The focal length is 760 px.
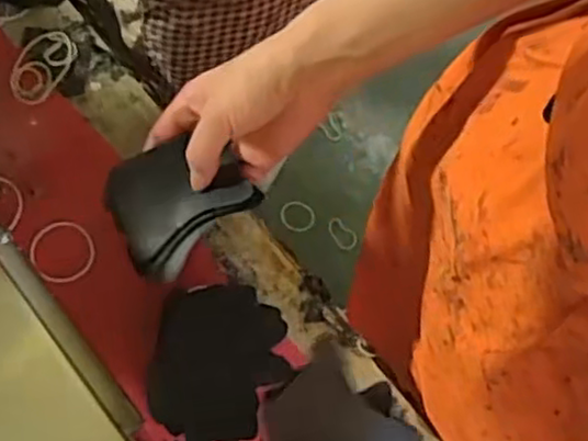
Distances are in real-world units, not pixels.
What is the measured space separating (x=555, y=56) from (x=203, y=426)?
322 millimetres

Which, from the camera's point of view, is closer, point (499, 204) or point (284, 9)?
point (499, 204)

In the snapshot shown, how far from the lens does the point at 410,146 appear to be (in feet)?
1.798

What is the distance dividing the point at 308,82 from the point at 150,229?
136 millimetres

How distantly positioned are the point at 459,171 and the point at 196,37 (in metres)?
0.245

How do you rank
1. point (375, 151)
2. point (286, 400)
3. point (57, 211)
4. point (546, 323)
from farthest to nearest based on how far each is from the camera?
point (375, 151), point (57, 211), point (286, 400), point (546, 323)

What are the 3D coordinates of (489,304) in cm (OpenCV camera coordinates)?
(10.9, 4.7, 43.5)

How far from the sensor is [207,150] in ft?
1.508

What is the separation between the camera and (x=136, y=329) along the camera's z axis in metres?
0.545

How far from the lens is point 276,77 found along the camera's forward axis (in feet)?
1.439

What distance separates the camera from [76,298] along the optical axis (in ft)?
1.772

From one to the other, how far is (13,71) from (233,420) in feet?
1.032

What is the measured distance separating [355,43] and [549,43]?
10.4cm

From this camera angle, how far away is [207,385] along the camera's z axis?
20.72 inches

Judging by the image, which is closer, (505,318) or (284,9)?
(505,318)

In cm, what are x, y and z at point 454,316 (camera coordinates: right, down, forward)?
(9.5, 5.7, 46.3)

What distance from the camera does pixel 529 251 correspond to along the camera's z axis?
1.308 ft

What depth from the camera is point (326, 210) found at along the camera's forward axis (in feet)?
4.356

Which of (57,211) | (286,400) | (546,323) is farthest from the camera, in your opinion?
(57,211)

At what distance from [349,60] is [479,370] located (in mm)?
191

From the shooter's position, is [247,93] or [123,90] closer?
[247,93]

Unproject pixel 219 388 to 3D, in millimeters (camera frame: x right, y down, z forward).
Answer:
(-52, 117, 526)

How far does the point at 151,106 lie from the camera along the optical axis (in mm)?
587
